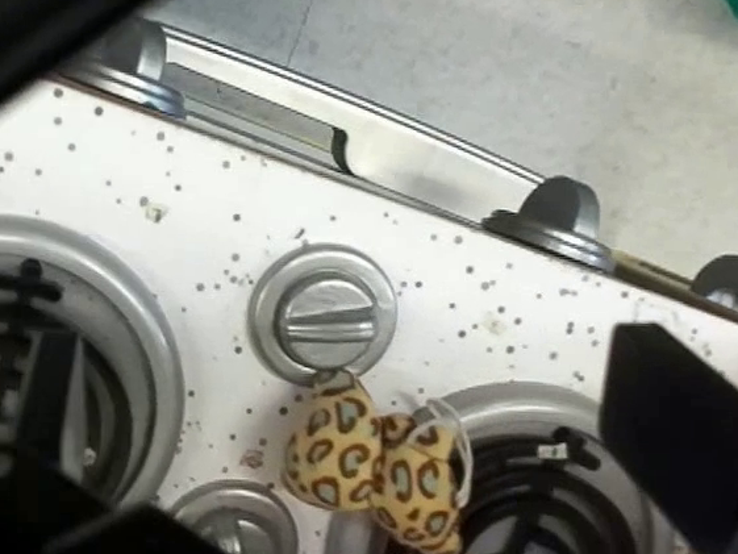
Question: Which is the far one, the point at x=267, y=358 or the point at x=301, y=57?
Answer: the point at x=301, y=57

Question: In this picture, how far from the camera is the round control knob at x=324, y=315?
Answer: 13.9 inches

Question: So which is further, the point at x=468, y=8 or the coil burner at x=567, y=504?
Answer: the point at x=468, y=8

